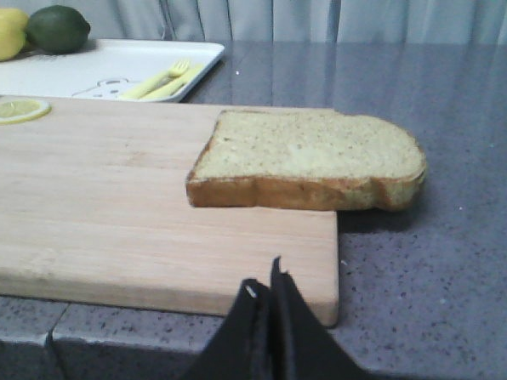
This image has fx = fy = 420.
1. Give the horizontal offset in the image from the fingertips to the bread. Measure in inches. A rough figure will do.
Right by 1 inch.
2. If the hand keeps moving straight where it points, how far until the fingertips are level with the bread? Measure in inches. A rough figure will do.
6 inches.
